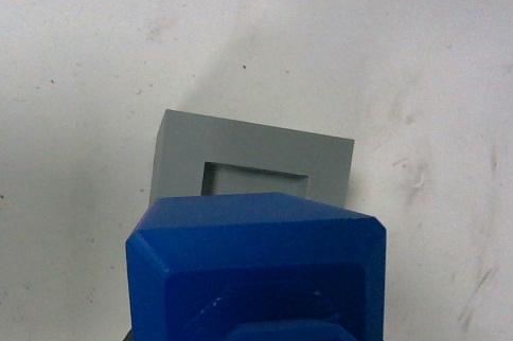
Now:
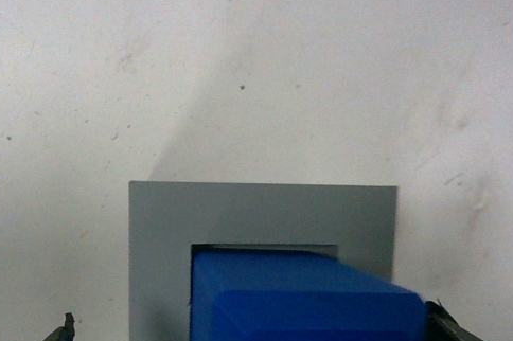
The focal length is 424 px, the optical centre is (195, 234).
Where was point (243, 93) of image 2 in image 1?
[244, 72]
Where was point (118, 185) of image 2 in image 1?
[137, 132]
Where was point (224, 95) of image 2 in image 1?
[229, 71]
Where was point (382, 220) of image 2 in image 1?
[342, 165]
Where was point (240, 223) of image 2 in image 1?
[240, 153]
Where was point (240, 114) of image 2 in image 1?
[240, 88]
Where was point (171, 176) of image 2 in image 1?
hidden
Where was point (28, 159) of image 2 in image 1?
[66, 100]
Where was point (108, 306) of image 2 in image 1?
[117, 230]
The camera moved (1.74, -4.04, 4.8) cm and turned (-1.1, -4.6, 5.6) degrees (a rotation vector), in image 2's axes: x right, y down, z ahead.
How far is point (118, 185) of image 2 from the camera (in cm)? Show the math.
In image 1: (137, 132)
Lens distortion: small
With the camera's turn undone = (137, 132) rotated by (1.1, 4.6, -5.6) degrees = (161, 129)
Shift in y = 129 − 185 = -56 px
Pixels from centre = 129 − 234 = -105 px
Depth = (focal length × move down − pixels from centre × move ahead) / shift = (424 × (-4.04) − (-105) × 4.8) / (-56) = (-1712.96 − (-504)) / (-56) = -1208.96 / (-56) = 21.6 cm
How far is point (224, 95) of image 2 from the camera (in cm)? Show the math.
In image 1: (229, 71)
Lens distortion: small
With the camera's turn undone = (229, 71) rotated by (1.1, 4.6, -5.6) degrees = (247, 56)
Shift in y = 56 − 95 = -39 px
Pixels from centre = 56 − 234 = -178 px
Depth = (focal length × move down − pixels from centre × move ahead) / shift = (424 × (-4.04) − (-178) × 4.8) / (-39) = (-1712.96 − (-854.4)) / (-39) = -858.56 / (-39) = 22.0 cm
